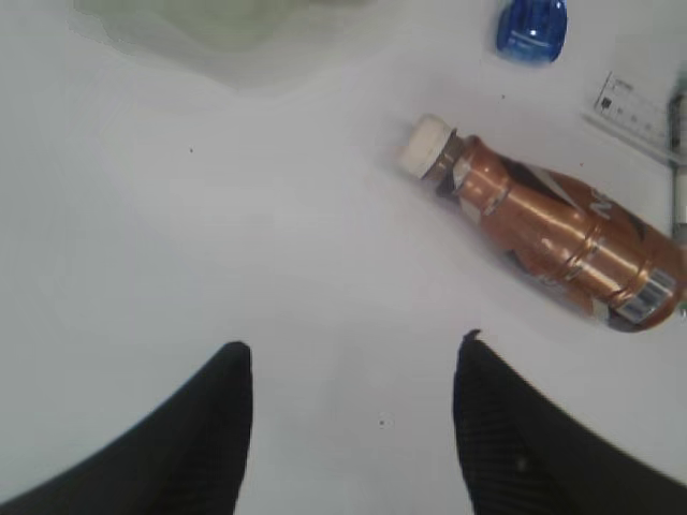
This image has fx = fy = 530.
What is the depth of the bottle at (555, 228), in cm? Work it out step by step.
Physical span ≈ 16.0 cm
Edge pixels: (414, 132), (674, 309)
Apparent span = √((674 − 414)² + (309 − 132)²) = 315 px
Depth = focal length × physical span ÷ apparent span = 530 × 16.0 ÷ 315 = 26.9 cm
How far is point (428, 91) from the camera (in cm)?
31.4
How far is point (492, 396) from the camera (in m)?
0.093
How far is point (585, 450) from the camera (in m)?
0.076
